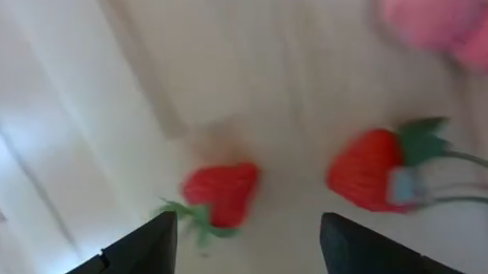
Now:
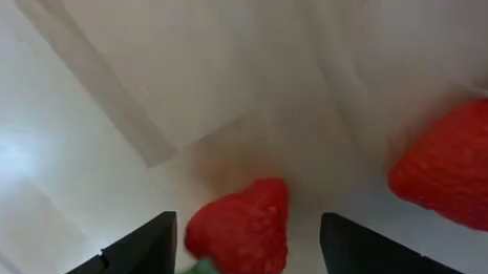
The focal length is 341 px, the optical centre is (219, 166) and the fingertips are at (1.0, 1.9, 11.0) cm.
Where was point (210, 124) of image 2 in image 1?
[213, 115]
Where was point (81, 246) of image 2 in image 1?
[113, 198]
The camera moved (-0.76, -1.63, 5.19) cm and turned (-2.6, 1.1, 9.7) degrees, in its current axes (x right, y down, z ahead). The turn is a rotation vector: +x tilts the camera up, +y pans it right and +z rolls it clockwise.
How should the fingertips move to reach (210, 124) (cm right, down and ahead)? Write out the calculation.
Same point in image 1: (213, 115)
Lens distortion: small
Without the rotation = (213, 115) rotated by (2.6, -1.1, -9.7) degrees = (197, 101)
Parallax in y = 101 - 124 = -23 px
Pixels from centre = 101 - 166 = -65 px
Depth = (focal length · move down - pixels from centre · move ahead) / parallax = (341 · (-1.63) - (-65) · 5.19) / (-23) = (-555.83 - (-337.35)) / (-23) = -218.48 / (-23) = 9.5 cm
Right of the camera = (x - centre x) · depth / focal length = (210 - 219) · 9.5 / 341 = -0.3 cm
Down from the camera = (y - centre y) · depth / focal length = (124 - 166) · 9.5 / 341 = -1.2 cm
Offset = (right, down, depth) - fingertips = (-0.3, -1.2, 9.5) - (1.0, 1.9, 11.0) = (-1.3, -3.1, -1.5) cm
Is that point where the fingertips would close? no
